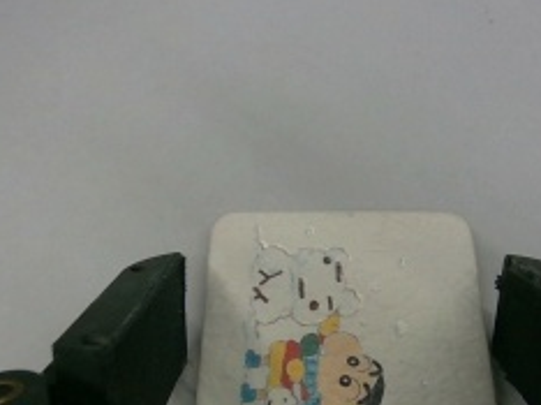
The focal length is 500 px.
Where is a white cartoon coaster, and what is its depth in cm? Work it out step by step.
Pixel: (347, 401)
Endpoints: (202, 354), (486, 354)
Apparent span = 486 − 202 = 284 px
Physical span ≈ 5.3 cm
Distance from the camera = focal length × physical span ÷ apparent span = 500 × 5.3 ÷ 284 = 9.3 cm
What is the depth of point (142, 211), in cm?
12.1
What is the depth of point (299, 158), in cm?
12.6
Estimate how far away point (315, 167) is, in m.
0.125
